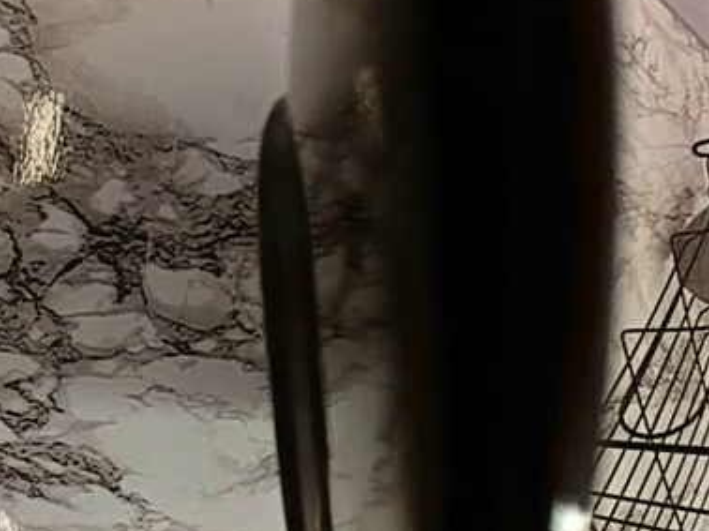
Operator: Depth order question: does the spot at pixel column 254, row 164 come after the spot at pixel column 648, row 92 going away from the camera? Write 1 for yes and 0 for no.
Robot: 0
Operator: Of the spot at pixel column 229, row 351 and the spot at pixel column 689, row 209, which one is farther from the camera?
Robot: spot at pixel column 689, row 209
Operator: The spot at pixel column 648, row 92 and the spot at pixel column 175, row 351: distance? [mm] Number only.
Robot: 465
